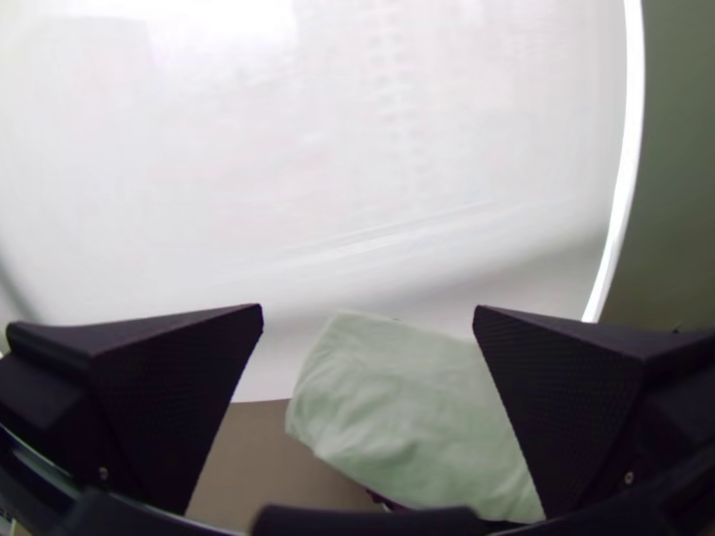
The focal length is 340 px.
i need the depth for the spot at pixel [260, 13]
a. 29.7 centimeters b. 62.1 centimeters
a
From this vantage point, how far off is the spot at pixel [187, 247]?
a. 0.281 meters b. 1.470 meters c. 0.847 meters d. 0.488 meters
d
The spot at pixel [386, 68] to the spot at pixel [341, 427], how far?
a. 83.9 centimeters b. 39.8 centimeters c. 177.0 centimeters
b
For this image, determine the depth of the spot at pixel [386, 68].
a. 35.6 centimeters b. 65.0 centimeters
a
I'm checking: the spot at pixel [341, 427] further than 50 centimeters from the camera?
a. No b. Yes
a
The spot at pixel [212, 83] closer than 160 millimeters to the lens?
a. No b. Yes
a
